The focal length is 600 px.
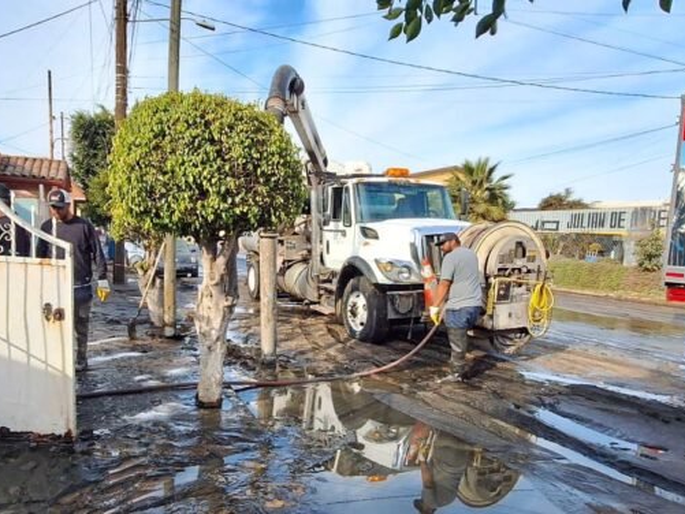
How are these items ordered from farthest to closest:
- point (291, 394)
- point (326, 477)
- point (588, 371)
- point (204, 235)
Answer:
1. point (588, 371)
2. point (291, 394)
3. point (204, 235)
4. point (326, 477)

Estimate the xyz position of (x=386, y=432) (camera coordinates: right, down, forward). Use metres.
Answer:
(0.38, 1.51, 5.13)

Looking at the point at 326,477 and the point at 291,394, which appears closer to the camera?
the point at 326,477

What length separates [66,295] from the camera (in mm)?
4276

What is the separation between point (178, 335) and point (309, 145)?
4.43m

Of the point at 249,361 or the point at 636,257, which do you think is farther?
the point at 636,257

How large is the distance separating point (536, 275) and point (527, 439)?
338cm

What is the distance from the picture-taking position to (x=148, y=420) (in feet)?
16.6

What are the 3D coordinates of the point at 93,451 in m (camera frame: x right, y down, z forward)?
(-1.75, 1.38, 4.32)

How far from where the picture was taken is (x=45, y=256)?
6235 mm

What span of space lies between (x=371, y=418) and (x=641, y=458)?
7.47ft

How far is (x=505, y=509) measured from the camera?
3.65m

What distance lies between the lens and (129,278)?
2157cm

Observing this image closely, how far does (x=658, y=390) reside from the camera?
6.74 m

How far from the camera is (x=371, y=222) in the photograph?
9567 mm

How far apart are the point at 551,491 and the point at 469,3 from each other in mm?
3077

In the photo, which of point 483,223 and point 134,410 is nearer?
point 134,410

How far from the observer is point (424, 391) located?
6514mm

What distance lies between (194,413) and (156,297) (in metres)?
4.58

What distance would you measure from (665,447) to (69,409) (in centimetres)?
468

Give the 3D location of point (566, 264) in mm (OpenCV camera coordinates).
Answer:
(9095, 306, 23954)

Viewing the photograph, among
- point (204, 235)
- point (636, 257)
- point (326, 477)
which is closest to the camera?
point (326, 477)

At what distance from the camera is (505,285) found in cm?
776
